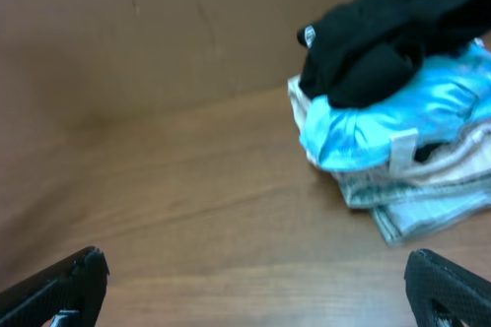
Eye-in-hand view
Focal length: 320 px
[INFO] the garment at (456, 94) lateral offset from the jaws: 19.8 cm to the right
[INFO] Euclidean distance to the gathered dark fabric at (412, 21) from fingertips: 29.0 cm
[INFO] approach-axis distance from the gripper tips to the garment at (456, 94): 23.8 cm
